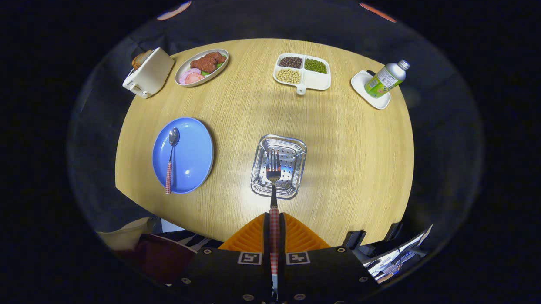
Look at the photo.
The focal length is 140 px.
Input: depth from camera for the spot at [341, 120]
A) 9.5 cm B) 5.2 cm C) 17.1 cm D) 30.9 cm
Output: D
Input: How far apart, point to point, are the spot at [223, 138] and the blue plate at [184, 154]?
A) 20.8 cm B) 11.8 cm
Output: B
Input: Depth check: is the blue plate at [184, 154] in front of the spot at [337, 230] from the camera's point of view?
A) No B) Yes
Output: A
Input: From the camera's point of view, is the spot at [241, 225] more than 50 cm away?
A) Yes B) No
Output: B
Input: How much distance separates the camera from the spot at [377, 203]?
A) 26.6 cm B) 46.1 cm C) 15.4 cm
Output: A
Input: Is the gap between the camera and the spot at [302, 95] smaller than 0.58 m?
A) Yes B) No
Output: A
